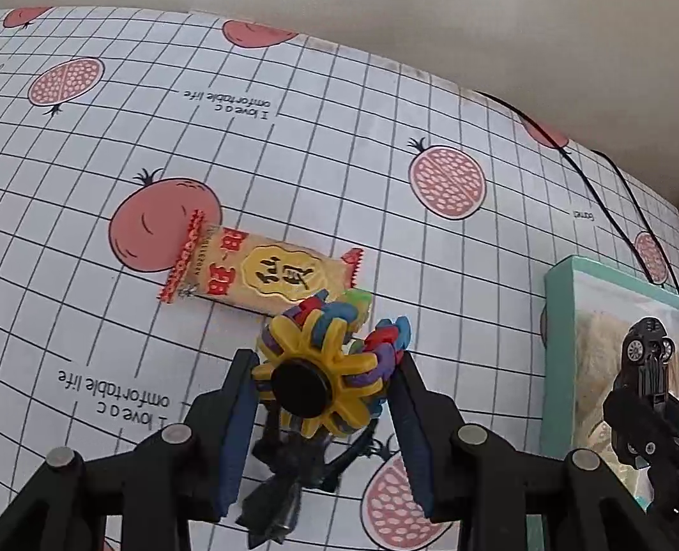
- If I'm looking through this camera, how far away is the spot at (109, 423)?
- Approximately 0.169 metres
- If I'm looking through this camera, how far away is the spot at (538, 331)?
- Approximately 0.251 metres
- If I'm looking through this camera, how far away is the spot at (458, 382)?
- Approximately 0.224 metres
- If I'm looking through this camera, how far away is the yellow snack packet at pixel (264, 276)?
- Approximately 0.192 metres
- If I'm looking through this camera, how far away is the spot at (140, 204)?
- Approximately 0.218 metres
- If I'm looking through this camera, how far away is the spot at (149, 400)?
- Approximately 0.180 metres
